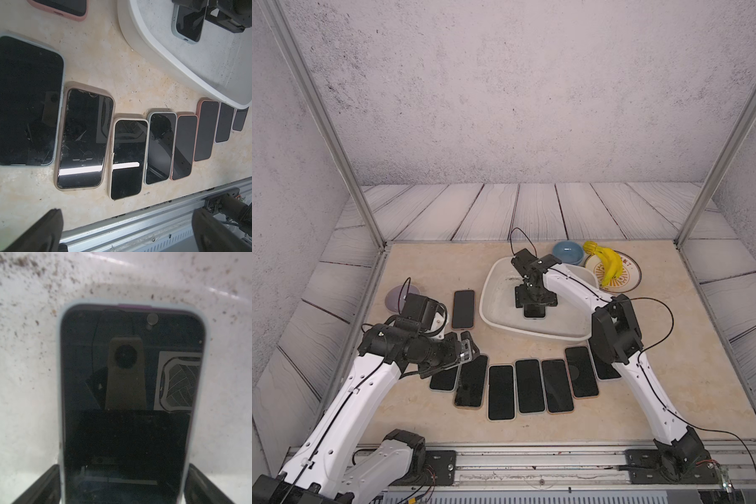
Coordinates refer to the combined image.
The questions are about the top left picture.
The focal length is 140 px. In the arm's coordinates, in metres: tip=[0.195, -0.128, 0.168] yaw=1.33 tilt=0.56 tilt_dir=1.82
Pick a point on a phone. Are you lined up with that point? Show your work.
Phone: pixel (189, 24)
Going straight down, the gripper lands at: (76, 148)
Offset right in the picture ≈ 0.214 m
Offset up in the picture ≈ 0.198 m
Picture right, in the arm's axes = (cos(yaw), sin(yaw)) = (cos(1.33), sin(1.33)) = (0.238, 0.971)
Picture up, in the arm's axes = (-sin(yaw), cos(yaw)) = (-0.971, 0.238)
Move = offset right × picture right + offset up × picture up = 0.214 × (0.238, 0.971) + 0.198 × (-0.971, 0.238) = (-0.141, 0.255) m
New position = tip + move = (0.195, -0.128) + (-0.141, 0.255) = (0.054, 0.127) m
Distance to move = √((-0.141)² + 0.255²) = 0.291 m
Lined up (within 0.02 m)? 0.291 ≥ 0.02, so no
